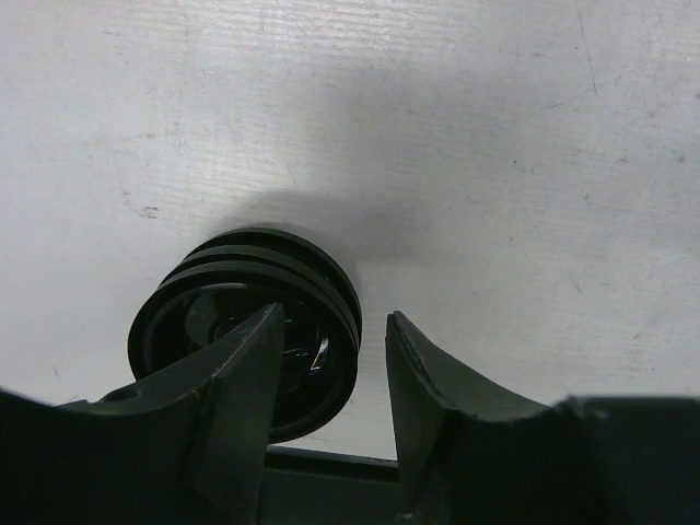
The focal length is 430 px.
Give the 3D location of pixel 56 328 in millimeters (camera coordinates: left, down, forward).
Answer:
(155, 33, 226)

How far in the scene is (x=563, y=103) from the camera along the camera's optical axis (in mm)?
172

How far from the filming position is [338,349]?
6.68 inches

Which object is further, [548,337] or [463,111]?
[548,337]

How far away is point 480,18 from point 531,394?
187 mm

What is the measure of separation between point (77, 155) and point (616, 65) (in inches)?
8.92

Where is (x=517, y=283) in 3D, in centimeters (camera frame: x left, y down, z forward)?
(-8.2, 0.8, 20.6)

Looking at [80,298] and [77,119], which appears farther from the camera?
[80,298]

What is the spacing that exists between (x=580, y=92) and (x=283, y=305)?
0.145 meters

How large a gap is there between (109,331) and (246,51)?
0.158 meters

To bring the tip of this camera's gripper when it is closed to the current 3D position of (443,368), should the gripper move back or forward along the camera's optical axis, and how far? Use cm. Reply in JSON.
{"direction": "back", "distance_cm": 5.8}

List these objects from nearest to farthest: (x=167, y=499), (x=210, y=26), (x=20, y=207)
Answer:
(x=167, y=499), (x=210, y=26), (x=20, y=207)

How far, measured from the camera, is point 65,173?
190 millimetres

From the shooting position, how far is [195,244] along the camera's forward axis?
0.203m

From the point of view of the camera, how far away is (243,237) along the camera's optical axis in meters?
0.178

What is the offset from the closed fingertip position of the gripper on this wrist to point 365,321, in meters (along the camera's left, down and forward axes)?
(-0.014, 0.010, 0.068)

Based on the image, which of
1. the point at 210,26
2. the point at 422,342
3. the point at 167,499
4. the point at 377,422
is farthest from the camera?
the point at 377,422

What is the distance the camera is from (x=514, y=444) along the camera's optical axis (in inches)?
1.64

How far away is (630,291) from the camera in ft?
0.678

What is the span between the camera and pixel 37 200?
0.196 m

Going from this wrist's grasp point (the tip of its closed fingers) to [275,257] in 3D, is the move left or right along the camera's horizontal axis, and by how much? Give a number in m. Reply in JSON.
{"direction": "left", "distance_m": 0.022}

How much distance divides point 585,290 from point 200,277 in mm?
176

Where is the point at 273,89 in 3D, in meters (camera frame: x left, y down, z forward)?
(0.030, -0.072, 0.173)

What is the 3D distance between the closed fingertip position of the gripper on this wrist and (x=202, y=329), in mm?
60

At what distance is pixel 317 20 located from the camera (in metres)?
0.162

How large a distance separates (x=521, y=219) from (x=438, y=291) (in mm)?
51

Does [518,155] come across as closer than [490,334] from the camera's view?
Yes
